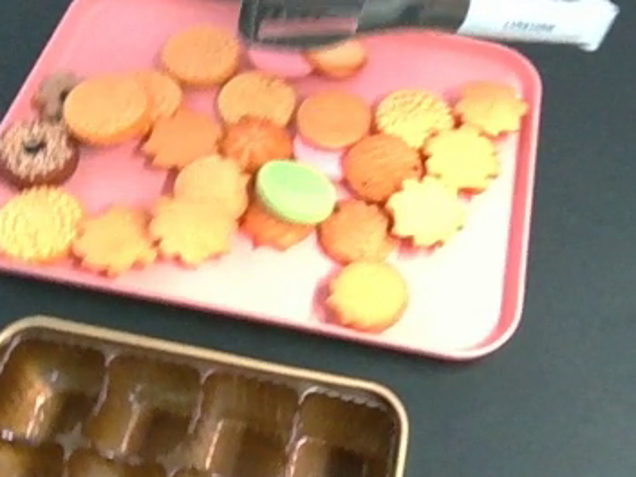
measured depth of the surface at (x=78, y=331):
347 millimetres.
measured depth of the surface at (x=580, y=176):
456 millimetres.
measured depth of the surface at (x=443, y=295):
413 millimetres.
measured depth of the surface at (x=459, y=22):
361 millimetres.
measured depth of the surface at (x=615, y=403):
385 millimetres.
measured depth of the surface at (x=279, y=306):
410 millimetres.
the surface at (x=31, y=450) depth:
345 millimetres.
